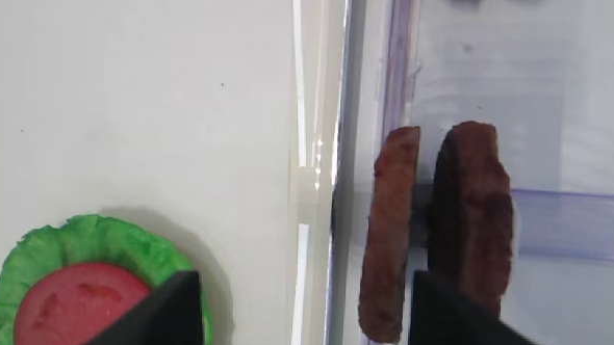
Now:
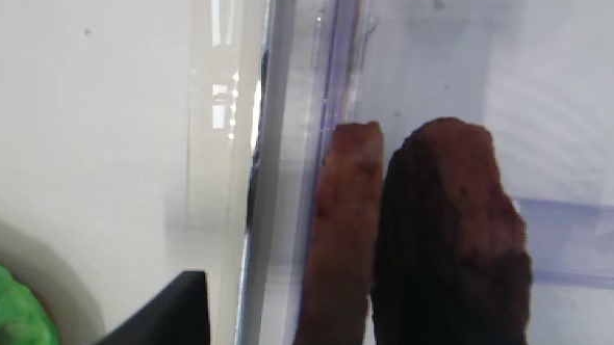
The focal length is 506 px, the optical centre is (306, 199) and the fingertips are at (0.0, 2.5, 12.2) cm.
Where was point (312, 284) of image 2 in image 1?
[374, 216]
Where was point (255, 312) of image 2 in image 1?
[340, 285]
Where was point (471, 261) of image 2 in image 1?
[470, 199]
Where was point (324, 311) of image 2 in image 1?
[380, 230]
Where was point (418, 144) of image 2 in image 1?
[449, 141]
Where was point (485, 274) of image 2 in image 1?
[479, 206]
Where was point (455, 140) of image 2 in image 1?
[468, 132]
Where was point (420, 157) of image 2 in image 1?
[448, 148]
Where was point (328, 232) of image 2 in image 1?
[382, 183]
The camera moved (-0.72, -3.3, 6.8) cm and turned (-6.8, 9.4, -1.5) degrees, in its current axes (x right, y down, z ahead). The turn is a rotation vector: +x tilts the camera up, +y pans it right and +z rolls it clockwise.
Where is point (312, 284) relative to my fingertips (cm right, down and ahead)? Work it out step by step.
In image 1: (374, 216)
Lens distortion: small
Corrected for the turn = (374, 216) rotated by (6.8, -9.4, 1.5) degrees = (291, 156)
Parallax in y = 156 - 284 = -128 px
Pixels from centre = 156 - 199 = -43 px
Depth = (focal length * move down - pixels from centre * move ahead) / parallax = (506 * (-3.3) - (-43) * 6.8) / (-128) = (-1669.8 - (-292.4)) / (-128) = -1377.4 / (-128) = 10.8 cm
Right of the camera = (x - centre x) * depth / focal length = (312 - 306) * 10.8 / 506 = 0.1 cm
Down from the camera = (y - centre y) * depth / focal length = (284 - 199) * 10.8 / 506 = 1.8 cm
Offset = (right, down, depth) - fingertips = (0.1, 1.8, 10.8) - (0.0, 2.5, 12.2) = (0.1, -0.7, -1.4) cm
Would the fingertips close on that exact spot? maybe
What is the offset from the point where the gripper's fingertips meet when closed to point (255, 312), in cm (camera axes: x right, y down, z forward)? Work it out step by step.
In image 1: (340, 285)
Lens distortion: small
Corrected for the turn = (340, 285) rotated by (6.8, -9.4, 1.5) degrees = (255, 224)
Parallax in y = 224 - 312 = -88 px
Pixels from centre = 224 - 199 = 25 px
Depth = (focal length * move down - pixels from centre * move ahead) / parallax = (506 * (-3.3) - 25 * 6.8) / (-88) = (-1669.8 - 170) / (-88) = -1839.8 / (-88) = 20.9 cm
Right of the camera = (x - centre x) * depth / focal length = (255 - 306) * 20.9 / 506 = -2.1 cm
Down from the camera = (y - centre y) * depth / focal length = (312 - 199) * 20.9 / 506 = 4.7 cm
Offset = (right, down, depth) - fingertips = (-2.1, 4.7, 20.9) - (0.0, 2.5, 12.2) = (-2.1, 2.2, 8.7) cm
Would the fingertips close on that exact spot? no
